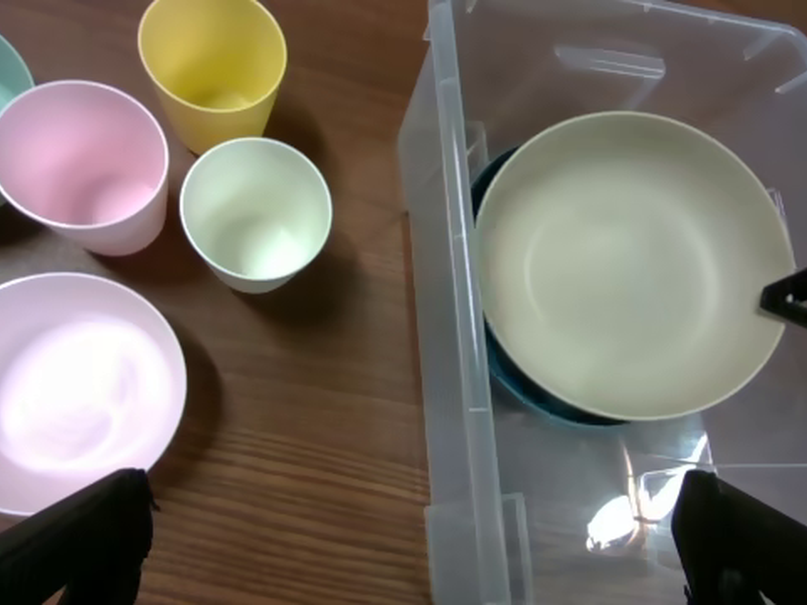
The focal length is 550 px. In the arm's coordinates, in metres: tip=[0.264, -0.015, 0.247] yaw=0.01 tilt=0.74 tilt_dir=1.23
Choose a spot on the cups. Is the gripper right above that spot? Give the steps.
Cups: at (256, 209)
Where the gripper would land: (291, 447)
Error right in the picture ≈ -0.032 m
Error up in the picture ≈ 0.148 m
Picture right, in the arm's axes = (cos(yaw), sin(yaw)) = (cos(0.01), sin(0.01)) = (1.000, 0.010)
Picture up, in the arm's axes = (-sin(yaw), cos(yaw)) = (-0.010, 1.000)
Move = error right × picture right + error up × picture up = -0.032 × (1.000, 0.010) + 0.148 × (-0.010, 1.000) = (-0.033, 0.148) m
Target = tip + move = (0.264, -0.015) + (-0.033, 0.148) = (0.231, 0.133) m
Distance to move = √((-0.033)² + 0.148²) = 0.152 m
Lined up (within 0.02 m)? 0.152 ≥ 0.02, so no
